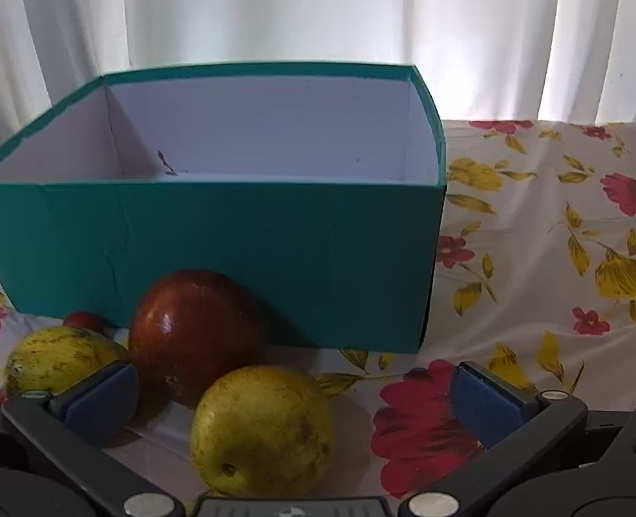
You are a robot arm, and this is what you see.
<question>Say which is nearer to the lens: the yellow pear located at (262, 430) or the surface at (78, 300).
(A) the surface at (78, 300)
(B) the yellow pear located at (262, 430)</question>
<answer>B</answer>
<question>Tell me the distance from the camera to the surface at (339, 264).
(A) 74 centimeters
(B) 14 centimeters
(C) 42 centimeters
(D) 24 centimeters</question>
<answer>D</answer>
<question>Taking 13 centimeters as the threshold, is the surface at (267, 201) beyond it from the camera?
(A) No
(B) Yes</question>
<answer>B</answer>
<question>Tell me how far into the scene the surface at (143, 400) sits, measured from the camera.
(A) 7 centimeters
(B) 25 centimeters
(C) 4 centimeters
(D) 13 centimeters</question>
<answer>B</answer>
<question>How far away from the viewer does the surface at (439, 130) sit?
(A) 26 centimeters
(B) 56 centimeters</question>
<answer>A</answer>
